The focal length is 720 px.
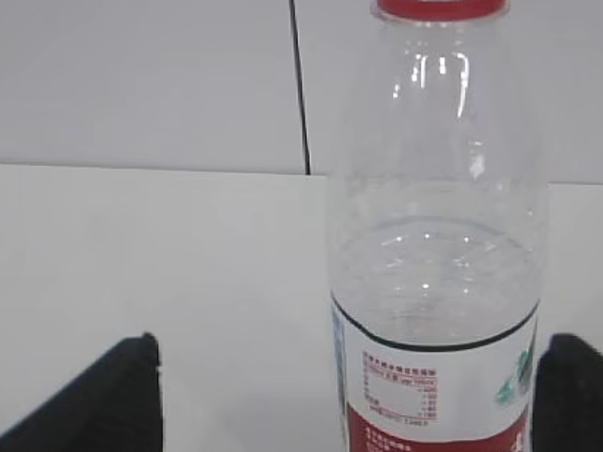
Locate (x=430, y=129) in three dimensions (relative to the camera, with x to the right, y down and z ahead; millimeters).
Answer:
(31, -23, 173)

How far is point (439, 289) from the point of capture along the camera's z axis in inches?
7.29

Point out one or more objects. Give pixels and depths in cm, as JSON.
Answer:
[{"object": "bottle", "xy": [442, 327], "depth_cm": 18.8}]

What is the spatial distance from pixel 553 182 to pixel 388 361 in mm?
332

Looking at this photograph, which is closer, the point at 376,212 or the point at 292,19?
the point at 376,212

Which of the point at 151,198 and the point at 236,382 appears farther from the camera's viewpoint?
the point at 151,198

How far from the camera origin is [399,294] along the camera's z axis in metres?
0.188

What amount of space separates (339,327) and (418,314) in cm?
3.1

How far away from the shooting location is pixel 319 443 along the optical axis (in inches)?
12.88

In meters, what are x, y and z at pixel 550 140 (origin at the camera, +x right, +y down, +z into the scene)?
(0.165, -0.057, 0.468)

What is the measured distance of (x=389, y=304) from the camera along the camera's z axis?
0.625ft

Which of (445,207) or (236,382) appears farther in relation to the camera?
(236,382)

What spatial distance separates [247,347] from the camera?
386 millimetres

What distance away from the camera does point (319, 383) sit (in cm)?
35.8

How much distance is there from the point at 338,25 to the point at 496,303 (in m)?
0.314

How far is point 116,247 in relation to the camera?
1.572ft

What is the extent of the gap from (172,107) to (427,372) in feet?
1.249

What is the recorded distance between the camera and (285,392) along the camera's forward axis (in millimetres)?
355
